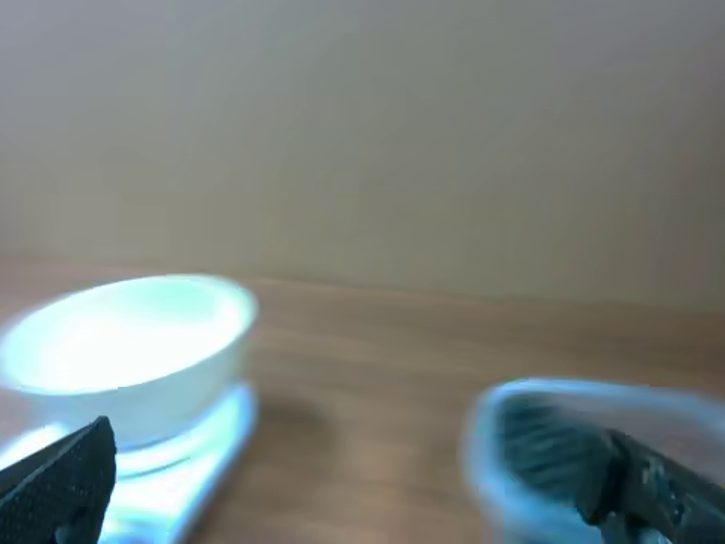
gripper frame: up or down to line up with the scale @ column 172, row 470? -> down
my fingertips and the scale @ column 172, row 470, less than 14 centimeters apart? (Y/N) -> N
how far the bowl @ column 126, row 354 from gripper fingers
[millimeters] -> approximately 373 millimeters
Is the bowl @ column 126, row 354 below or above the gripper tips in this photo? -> above
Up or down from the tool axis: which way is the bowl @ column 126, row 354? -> down
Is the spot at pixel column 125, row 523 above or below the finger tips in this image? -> below
